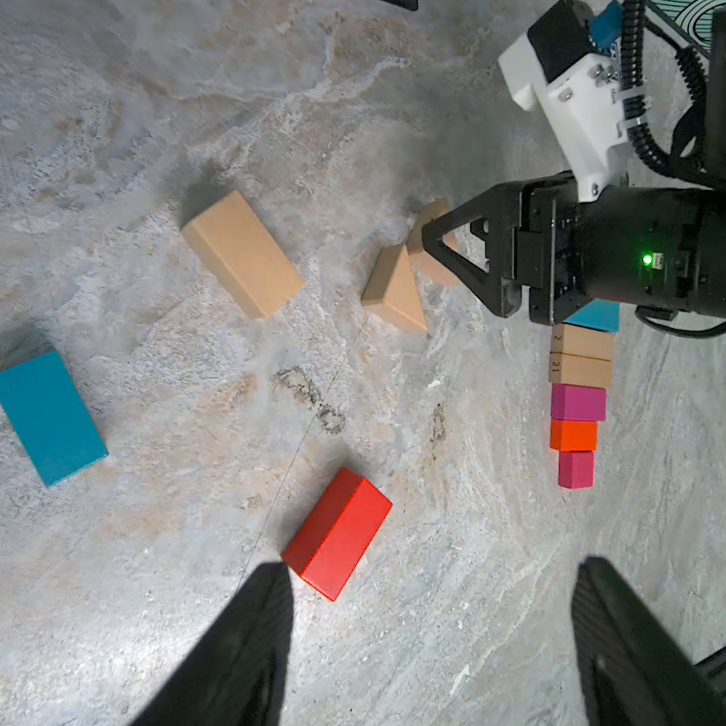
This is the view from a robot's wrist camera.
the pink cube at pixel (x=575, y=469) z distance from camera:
42.4 centimeters
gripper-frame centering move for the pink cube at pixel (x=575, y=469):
12.6 centimeters right, 22.4 centimeters down
